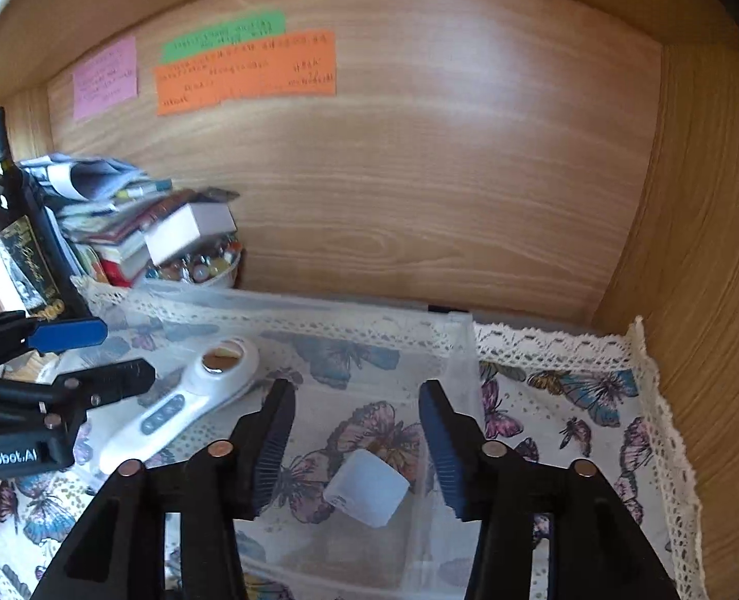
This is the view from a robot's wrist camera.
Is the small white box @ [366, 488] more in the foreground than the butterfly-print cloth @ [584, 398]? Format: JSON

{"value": true}

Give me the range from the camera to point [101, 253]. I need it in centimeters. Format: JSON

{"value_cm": 23.6}

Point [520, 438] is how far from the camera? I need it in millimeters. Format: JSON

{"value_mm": 196}

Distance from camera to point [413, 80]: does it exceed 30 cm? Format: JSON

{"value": false}

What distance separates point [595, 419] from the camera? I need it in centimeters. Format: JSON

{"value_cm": 20.2}

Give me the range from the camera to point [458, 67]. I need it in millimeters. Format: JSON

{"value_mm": 205}

